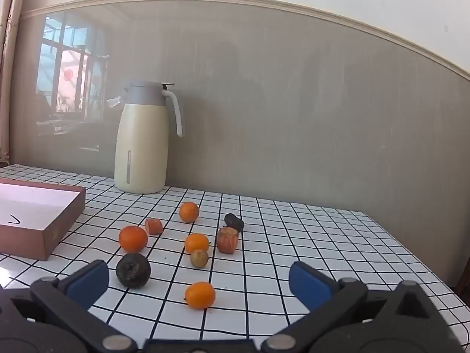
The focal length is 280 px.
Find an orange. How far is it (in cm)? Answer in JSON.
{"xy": [200, 295], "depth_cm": 28.8}
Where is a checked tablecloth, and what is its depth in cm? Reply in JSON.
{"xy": [319, 235], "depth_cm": 54.3}
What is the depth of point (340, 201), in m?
0.75
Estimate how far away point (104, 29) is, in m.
0.70
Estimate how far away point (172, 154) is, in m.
0.78
